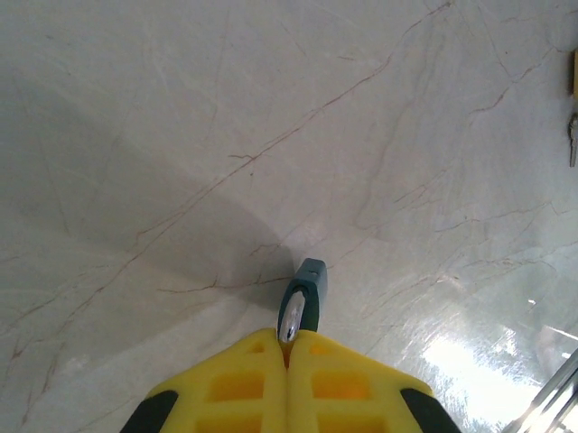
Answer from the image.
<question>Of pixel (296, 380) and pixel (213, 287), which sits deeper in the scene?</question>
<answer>pixel (213, 287)</answer>
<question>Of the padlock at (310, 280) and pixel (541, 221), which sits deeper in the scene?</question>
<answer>pixel (541, 221)</answer>
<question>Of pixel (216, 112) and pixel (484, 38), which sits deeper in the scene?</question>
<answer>pixel (484, 38)</answer>
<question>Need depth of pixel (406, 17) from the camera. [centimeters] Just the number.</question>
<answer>12.1</answer>
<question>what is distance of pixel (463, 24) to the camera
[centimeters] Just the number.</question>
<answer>13.6</answer>
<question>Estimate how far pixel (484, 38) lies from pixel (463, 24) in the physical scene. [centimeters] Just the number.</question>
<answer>1.5</answer>
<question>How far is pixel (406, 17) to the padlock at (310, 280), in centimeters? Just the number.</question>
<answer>9.6</answer>
